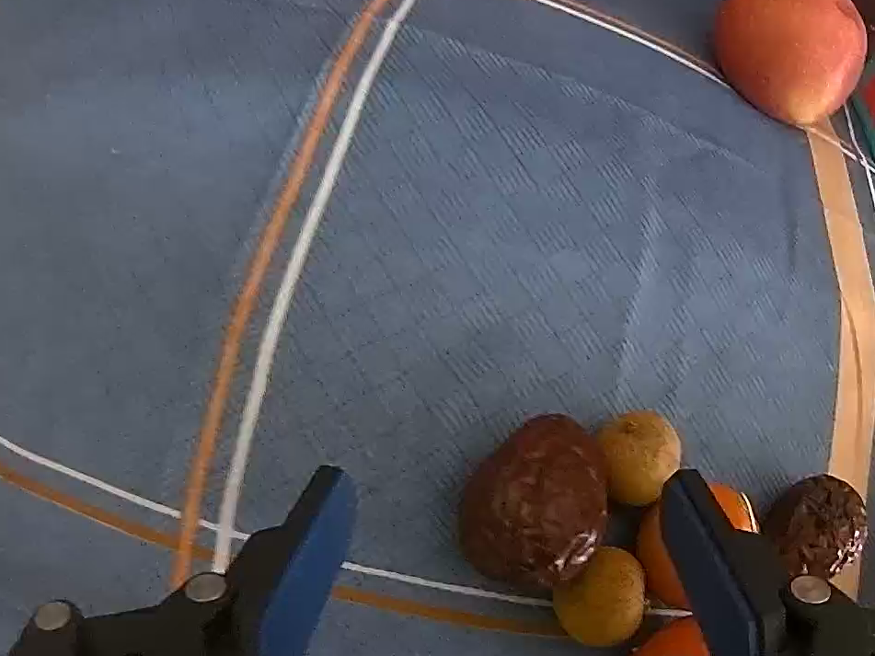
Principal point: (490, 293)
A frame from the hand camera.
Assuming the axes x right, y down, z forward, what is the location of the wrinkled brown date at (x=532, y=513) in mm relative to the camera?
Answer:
(6, 41, 117)
